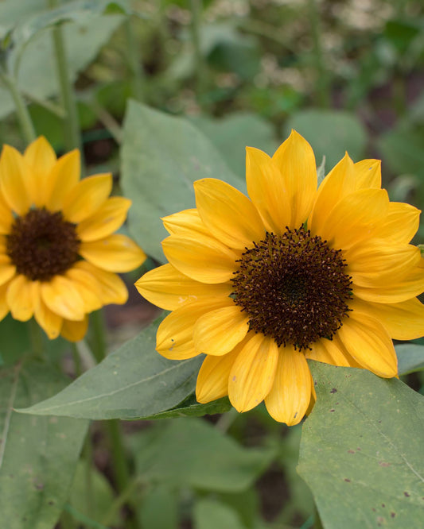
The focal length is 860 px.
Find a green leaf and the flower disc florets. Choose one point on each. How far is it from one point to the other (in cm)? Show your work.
Green leaf: at (126, 384), depth ≈ 31.1 cm
Flower disc florets: at (293, 287), depth ≈ 32.2 cm
Gap across the image ≈ 7.1 cm
Depth gap = 32.2 - 31.1 = 1.1 cm
Distance = sqrt(gap across the image^2 + depth gap^2) = sqrt(7.1^2 + 1.1^2) = 7.2 cm
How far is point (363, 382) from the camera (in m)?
0.289
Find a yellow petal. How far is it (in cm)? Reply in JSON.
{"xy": [297, 175], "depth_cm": 31.0}
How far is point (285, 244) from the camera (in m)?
0.323
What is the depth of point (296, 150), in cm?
30.8
